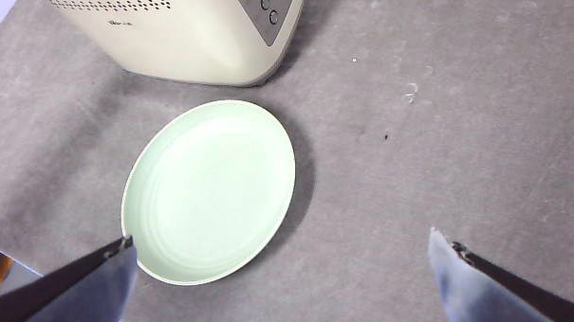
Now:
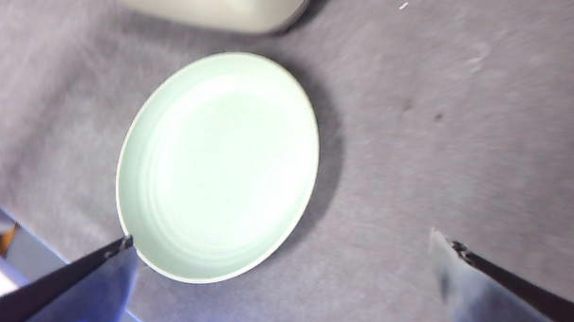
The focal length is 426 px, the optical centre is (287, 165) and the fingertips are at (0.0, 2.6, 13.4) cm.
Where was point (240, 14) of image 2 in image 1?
[228, 70]
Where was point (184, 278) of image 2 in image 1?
[181, 282]
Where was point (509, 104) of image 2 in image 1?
[435, 123]
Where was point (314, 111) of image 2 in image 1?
[290, 140]
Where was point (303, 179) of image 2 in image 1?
[283, 192]
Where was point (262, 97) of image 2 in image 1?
[247, 133]
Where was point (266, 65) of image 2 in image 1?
[250, 108]
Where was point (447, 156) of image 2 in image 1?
[394, 165]
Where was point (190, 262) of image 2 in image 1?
[186, 272]
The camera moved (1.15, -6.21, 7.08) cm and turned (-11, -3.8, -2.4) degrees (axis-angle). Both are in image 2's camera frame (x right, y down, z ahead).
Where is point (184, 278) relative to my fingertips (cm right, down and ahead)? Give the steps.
Same point in image 1: (181, 282)
Lens distortion: small
Without the rotation = (181, 282) rotated by (11, 3.8, 2.4) degrees = (211, 193)
Shift in y = 193 - 278 = -85 px
Pixels from centre = 193 - 165 = 28 px
Depth = (focal length * move down - pixels from centre * move ahead) / shift = (426 * (-6.21) - 28 * 7.08) / (-85) = (-2645.46 - 198.24) / (-85) = -2843.7 / (-85) = 33.5 cm
Right of the camera = (x - centre x) * depth / focal length = (184 - 287) * 33.5 / 426 = -8.1 cm
Down from the camera = (y - centre y) * depth / focal length = (278 - 165) * 33.5 / 426 = 8.9 cm
From the fingertips = (right, down, depth) - fingertips = (-8.1, 8.9, 33.5) - (0.0, 2.6, 13.4) = (-8.1, 6.3, 20.1) cm
Between the fingers? no
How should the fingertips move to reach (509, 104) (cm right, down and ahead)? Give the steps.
Same point in image 1: (435, 123)
Lens distortion: small
Without the rotation = (435, 123) rotated by (11, 3.8, 2.4) degrees = (477, 43)
Shift in y = 43 - 104 = -61 px
Pixels from centre = 43 - 165 = -122 px
Depth = (focal length * move down - pixels from centre * move ahead) / shift = (426 * (-6.21) - (-122) * 7.08) / (-61) = (-2645.46 - (-863.76)) / (-61) = -1781.7 / (-61) = 29.2 cm
Right of the camera ≈ 15.0 cm
Down from the camera ≈ -4.1 cm
From the fingertips = (right, down, depth) - fingertips = (15.0, -4.1, 29.2) - (0.0, 2.6, 13.4) = (15.0, -6.7, 15.8) cm
Between the fingers? no
